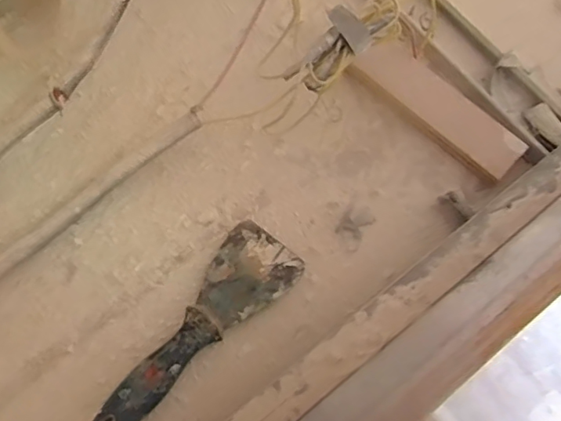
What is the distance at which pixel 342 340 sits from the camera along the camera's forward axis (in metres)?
0.40

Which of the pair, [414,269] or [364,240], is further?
[364,240]

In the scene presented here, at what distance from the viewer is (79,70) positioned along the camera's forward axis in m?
0.46

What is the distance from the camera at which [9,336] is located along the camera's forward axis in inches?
16.58

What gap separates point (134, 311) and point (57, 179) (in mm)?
141

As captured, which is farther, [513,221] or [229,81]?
[229,81]

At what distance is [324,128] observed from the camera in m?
0.51

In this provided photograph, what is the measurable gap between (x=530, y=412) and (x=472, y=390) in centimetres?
24.8

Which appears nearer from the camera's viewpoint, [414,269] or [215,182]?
[414,269]

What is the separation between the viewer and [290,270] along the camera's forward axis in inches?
17.63

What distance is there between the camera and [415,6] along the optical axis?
0.54m

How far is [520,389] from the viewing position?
2445 millimetres

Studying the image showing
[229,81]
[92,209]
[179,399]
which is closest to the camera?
[179,399]

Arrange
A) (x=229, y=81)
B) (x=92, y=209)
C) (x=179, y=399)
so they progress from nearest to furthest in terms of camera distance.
(x=179, y=399) → (x=92, y=209) → (x=229, y=81)

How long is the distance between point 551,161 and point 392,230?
0.14 meters

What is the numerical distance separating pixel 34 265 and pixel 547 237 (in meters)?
0.41

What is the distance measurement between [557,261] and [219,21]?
379 mm

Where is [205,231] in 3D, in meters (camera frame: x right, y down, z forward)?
(-0.066, 0.019, 0.464)

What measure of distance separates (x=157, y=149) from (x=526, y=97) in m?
0.36

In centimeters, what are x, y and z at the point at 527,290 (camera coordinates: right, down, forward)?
(18.1, 5.9, 39.5)

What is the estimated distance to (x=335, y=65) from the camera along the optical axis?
45.4cm

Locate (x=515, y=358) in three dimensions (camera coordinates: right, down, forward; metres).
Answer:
(1.063, 0.673, 2.443)

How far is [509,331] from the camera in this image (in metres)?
0.39
